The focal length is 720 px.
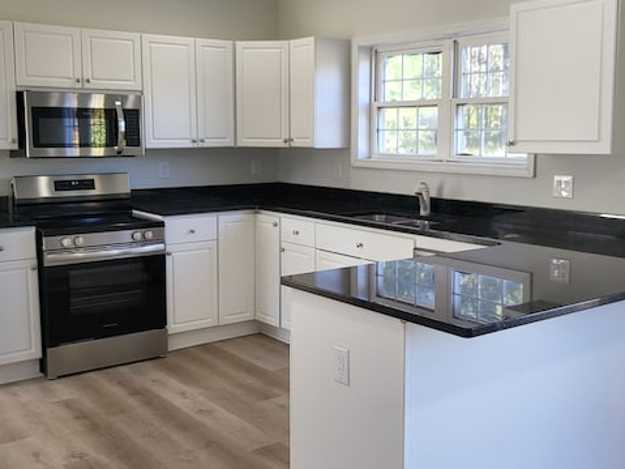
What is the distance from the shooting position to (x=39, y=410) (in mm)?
3774

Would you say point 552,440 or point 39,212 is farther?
point 39,212

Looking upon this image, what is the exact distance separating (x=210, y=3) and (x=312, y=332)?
11.9ft

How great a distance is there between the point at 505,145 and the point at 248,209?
1906 millimetres

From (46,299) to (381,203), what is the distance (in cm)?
221

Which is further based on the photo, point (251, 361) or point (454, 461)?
point (251, 361)

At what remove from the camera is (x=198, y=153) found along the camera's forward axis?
5.44 metres

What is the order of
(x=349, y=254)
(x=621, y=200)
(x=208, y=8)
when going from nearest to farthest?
(x=621, y=200) → (x=349, y=254) → (x=208, y=8)

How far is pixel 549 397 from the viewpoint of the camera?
2503 mm

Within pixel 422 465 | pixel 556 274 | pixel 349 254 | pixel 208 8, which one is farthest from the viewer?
pixel 208 8

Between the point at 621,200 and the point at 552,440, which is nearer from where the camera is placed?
the point at 552,440

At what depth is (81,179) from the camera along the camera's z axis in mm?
4771

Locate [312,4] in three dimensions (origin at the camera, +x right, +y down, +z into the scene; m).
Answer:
(0.00, -1.73, 5.34)

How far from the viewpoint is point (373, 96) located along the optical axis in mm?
5005

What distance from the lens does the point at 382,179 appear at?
4.88 metres

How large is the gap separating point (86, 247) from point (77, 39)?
133cm

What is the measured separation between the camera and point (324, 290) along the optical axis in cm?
235

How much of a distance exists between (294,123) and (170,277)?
4.55 feet

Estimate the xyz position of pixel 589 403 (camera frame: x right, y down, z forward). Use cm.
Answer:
(102, 62, 266)

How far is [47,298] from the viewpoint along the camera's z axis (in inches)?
164

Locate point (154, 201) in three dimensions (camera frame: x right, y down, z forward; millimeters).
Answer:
(-1127, -234, 5131)

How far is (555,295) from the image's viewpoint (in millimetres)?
2271

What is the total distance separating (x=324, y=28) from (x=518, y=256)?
2881 mm
